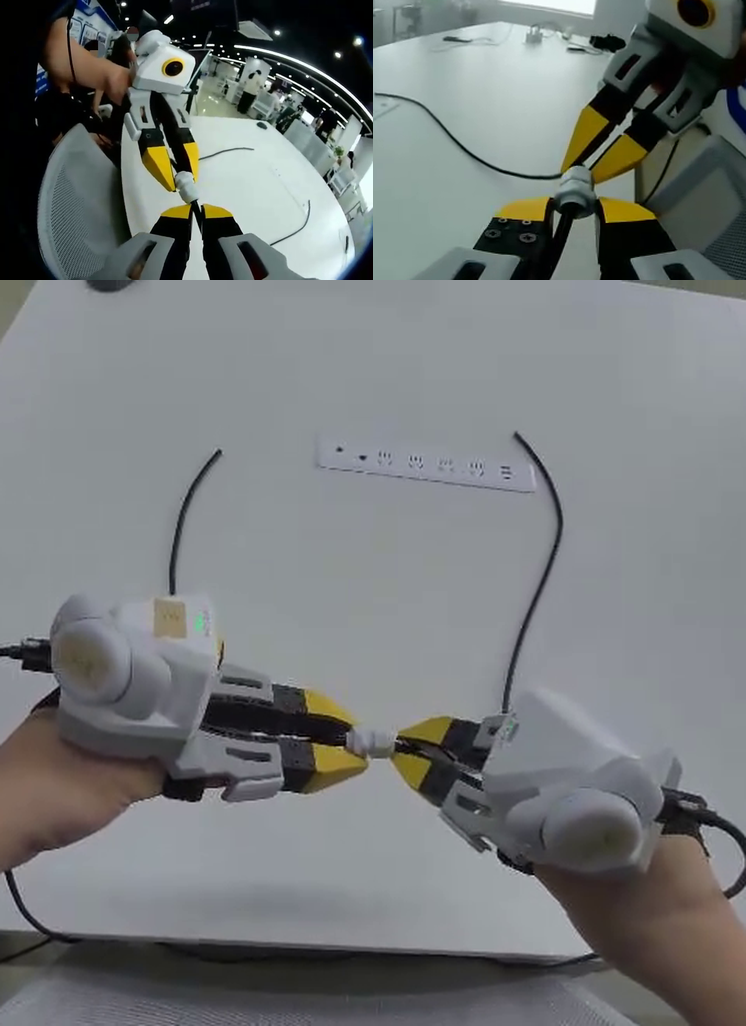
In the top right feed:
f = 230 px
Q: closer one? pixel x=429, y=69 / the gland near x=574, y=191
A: The gland near x=574, y=191.
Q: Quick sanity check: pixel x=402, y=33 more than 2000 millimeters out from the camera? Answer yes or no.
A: Yes.
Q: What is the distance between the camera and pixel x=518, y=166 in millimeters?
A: 413 millimeters.
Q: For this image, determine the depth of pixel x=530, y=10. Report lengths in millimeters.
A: 2206 millimeters.
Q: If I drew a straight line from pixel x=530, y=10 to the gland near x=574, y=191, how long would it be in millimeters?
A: 2537 millimeters.
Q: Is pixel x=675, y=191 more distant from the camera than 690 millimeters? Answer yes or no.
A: No.
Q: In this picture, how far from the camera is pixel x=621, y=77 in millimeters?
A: 163 millimeters.
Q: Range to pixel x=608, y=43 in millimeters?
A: 1490 millimeters.
